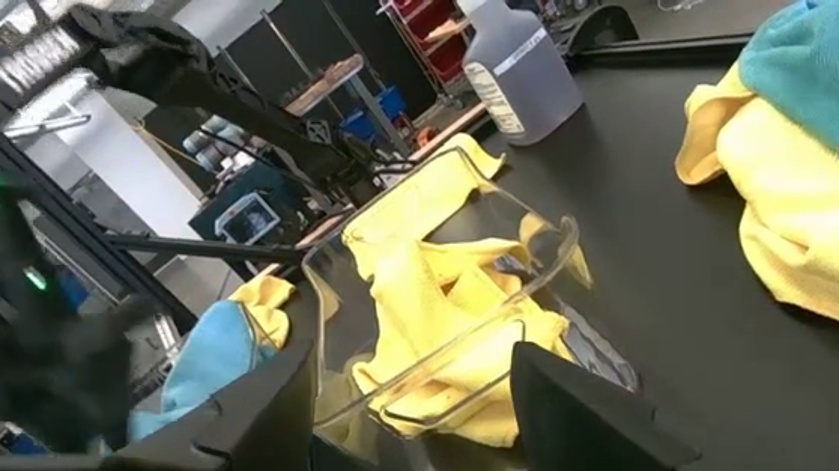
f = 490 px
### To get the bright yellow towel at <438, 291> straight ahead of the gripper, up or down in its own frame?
Down.

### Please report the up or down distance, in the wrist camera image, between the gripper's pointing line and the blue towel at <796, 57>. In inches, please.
3.0 in up.

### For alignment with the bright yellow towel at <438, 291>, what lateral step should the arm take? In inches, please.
1.2 in right.

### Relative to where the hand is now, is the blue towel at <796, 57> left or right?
Right.

